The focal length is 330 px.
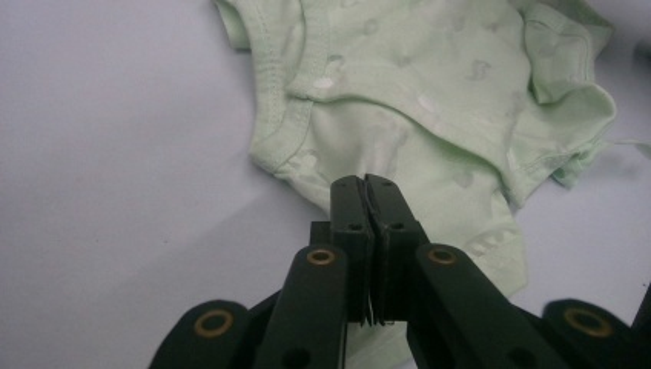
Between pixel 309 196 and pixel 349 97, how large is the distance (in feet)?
0.159

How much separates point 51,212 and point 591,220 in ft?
0.712

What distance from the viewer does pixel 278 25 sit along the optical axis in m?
0.150

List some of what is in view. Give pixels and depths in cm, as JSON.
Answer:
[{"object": "green baby bodysuit", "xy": [430, 100], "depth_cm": 15.9}]

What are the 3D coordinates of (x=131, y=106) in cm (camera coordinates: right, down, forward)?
(-8.0, -3.2, 13.5)

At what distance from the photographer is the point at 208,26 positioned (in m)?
0.163

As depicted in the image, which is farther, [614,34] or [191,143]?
[614,34]

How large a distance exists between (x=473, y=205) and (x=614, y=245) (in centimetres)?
7.4

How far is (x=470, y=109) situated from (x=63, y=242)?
177 mm

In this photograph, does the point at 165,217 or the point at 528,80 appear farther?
the point at 528,80

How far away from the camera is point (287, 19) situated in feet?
0.504

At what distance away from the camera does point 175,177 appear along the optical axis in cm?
12.5

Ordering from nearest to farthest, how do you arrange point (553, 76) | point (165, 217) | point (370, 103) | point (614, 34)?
point (165, 217)
point (370, 103)
point (553, 76)
point (614, 34)

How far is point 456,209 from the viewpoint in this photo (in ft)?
0.417

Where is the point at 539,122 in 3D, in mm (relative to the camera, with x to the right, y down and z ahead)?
(112, -33, 173)

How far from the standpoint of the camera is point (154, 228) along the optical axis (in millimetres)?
115

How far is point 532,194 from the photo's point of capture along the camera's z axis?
149mm

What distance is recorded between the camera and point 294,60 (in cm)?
14.2
